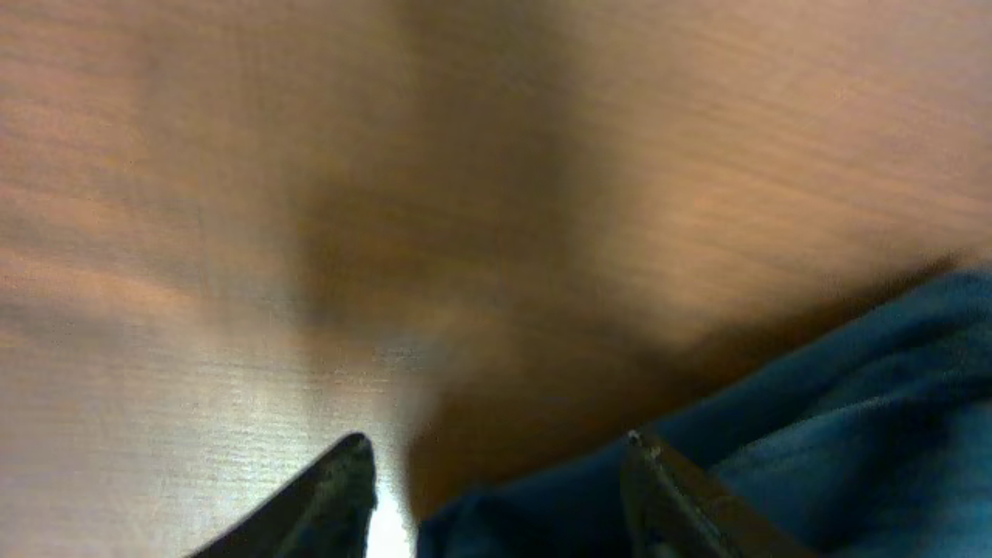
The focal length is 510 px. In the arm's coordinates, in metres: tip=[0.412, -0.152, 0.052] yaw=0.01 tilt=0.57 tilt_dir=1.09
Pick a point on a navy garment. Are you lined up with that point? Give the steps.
Navy garment: at (845, 439)
Going straight down, the gripper lands at: (439, 399)
Gap right in the image ≈ 0.117 m
Gap up in the image ≈ -0.011 m
Image right, in the arm's axes = (cos(yaw), sin(yaw)) = (cos(0.01), sin(0.01)) = (1.000, 0.010)
Image up, in the arm's axes = (-sin(yaw), cos(yaw)) = (-0.010, 1.000)
Move = gap right × image right + gap up × image up = 0.117 × (1.000, 0.010) + (-0.011) × (-0.010, 1.000) = (0.117, -0.010) m
Target = tip + move = (0.412, -0.152) + (0.117, -0.010) = (0.529, -0.162) m
Distance to move = √(0.117² + (-0.010)²) = 0.117 m
Lined up (within 0.02 m)? 0.117 ≥ 0.02, so no
